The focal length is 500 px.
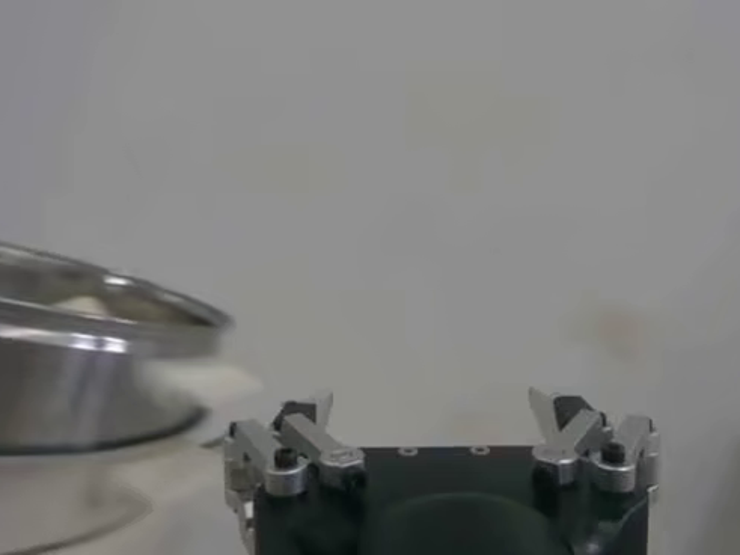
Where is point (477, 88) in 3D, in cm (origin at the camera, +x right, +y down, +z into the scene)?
(15.6, -27.4, 71.3)

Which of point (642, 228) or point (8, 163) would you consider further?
point (8, 163)

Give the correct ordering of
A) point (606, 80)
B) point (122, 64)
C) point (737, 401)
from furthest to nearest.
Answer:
1. point (122, 64)
2. point (606, 80)
3. point (737, 401)

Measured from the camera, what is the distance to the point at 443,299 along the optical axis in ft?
2.237

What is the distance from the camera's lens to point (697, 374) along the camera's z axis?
621 millimetres

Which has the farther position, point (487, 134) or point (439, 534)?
point (487, 134)

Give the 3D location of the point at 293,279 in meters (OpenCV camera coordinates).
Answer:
(-0.108, 0.004, 0.721)

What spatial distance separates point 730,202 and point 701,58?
21.4 cm

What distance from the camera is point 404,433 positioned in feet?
2.192

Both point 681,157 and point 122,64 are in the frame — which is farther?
point 122,64

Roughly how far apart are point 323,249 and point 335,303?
80mm

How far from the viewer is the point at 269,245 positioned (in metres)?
0.735

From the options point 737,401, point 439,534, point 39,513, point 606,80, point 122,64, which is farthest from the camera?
point 122,64

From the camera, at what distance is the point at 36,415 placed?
259mm

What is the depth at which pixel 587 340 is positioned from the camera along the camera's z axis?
2.125 ft

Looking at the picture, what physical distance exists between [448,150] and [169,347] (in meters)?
0.509

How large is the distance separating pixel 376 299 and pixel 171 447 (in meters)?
0.402

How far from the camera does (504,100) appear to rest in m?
0.704

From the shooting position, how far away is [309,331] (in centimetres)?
70.5

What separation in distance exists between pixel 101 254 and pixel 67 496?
0.569m

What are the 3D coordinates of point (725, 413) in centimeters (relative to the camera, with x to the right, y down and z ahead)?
(46.7, 17.9, 60.9)

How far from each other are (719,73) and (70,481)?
86.3cm

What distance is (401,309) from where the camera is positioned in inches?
27.12
